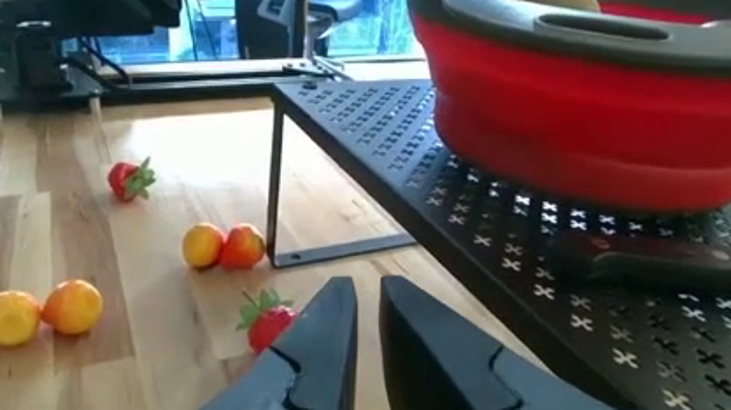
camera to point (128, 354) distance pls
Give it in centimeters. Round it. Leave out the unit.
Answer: 32
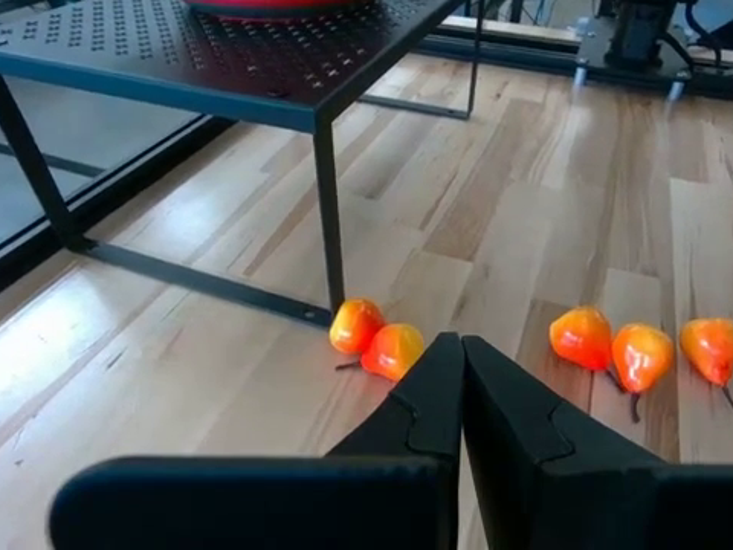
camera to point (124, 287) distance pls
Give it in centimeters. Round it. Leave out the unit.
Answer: 33
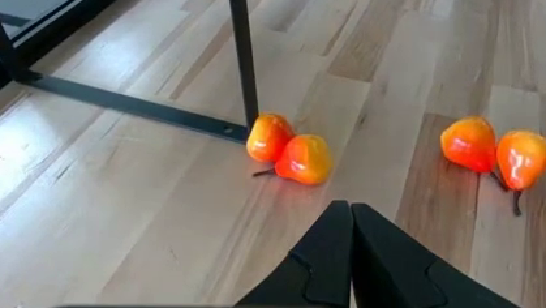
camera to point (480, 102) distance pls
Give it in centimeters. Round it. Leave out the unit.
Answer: 30
